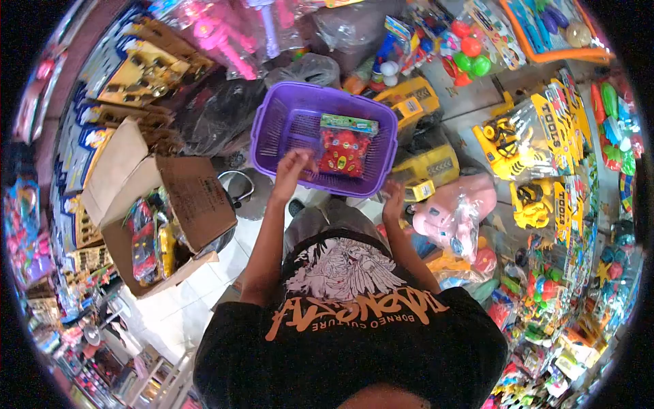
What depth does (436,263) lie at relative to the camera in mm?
1010

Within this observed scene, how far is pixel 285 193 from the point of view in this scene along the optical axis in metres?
0.445

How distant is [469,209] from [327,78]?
2.502ft

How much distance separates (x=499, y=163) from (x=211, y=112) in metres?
1.121

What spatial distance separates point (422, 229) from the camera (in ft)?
3.346

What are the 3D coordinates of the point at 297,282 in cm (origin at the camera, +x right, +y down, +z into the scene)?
(-5.6, 14.2, 36.8)

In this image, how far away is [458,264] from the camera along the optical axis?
955mm

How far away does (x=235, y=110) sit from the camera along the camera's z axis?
0.858m

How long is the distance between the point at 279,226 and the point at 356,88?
2.916 ft

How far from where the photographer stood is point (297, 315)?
0.784ft

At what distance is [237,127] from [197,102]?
0.253m

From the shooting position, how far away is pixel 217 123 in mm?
845

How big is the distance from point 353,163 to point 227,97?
653 millimetres

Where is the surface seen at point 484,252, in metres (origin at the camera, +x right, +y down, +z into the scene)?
(0.783, 0.235, 0.815)

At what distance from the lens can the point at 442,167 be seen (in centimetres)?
97.9

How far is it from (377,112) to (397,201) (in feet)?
0.907

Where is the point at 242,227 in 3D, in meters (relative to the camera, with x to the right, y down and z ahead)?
(-0.638, 0.165, 1.481)

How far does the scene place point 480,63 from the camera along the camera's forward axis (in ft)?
1.137
